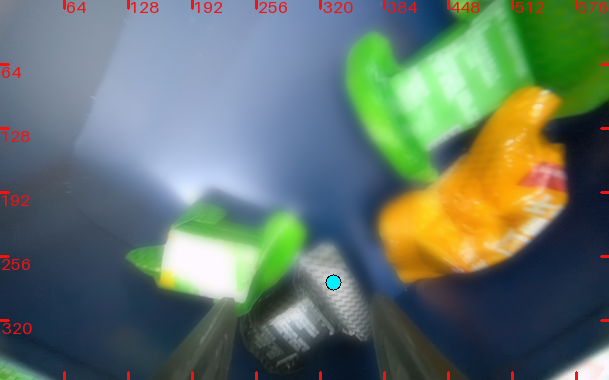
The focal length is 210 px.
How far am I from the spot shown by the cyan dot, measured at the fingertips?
Approximately 0.7 inches.
